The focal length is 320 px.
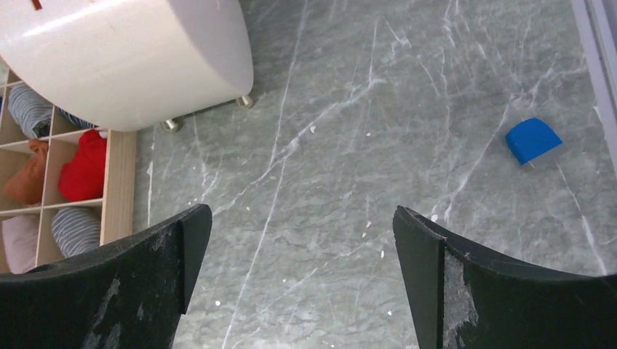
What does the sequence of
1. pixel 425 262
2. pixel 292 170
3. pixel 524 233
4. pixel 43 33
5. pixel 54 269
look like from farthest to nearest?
pixel 292 170 → pixel 524 233 → pixel 43 33 → pixel 425 262 → pixel 54 269

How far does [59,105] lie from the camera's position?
0.313m

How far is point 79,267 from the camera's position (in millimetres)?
77

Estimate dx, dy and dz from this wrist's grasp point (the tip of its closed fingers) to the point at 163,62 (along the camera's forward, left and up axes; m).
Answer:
(0.146, 0.136, 0.122)

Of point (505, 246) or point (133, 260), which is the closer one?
point (133, 260)

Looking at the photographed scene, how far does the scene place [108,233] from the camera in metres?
0.428

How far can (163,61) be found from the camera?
0.293 m

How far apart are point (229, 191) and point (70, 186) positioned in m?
0.237

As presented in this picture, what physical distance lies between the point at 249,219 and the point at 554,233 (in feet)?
1.198

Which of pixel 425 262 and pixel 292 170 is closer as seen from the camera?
pixel 425 262

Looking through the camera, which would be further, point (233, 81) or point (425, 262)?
point (233, 81)

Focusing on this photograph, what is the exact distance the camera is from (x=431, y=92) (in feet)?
1.345

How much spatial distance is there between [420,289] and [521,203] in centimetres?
31.9

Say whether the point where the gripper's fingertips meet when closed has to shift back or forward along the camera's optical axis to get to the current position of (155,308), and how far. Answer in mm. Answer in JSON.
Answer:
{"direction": "back", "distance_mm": 50}

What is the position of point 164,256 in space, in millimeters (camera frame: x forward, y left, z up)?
(106, 51, -28)

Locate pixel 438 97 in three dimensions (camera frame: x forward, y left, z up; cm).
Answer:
(40.6, -16.0, 9.7)

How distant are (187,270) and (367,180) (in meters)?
0.307

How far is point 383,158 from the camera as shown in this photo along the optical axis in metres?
0.407

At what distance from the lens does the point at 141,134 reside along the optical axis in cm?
50.3

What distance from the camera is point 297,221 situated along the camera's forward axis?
1.366 ft

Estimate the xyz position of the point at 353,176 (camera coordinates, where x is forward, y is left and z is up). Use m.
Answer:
(0.411, -0.052, -0.004)

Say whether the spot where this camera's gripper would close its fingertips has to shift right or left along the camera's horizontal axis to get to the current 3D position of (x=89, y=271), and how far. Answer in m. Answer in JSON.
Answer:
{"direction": "left", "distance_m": 0.048}

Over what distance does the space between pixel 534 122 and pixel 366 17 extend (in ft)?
0.858

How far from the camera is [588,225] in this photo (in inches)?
13.41

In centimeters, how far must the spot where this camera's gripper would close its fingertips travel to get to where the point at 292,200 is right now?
27.6

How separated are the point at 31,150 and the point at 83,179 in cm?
11.8

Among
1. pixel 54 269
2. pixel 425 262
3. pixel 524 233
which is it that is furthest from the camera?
pixel 524 233
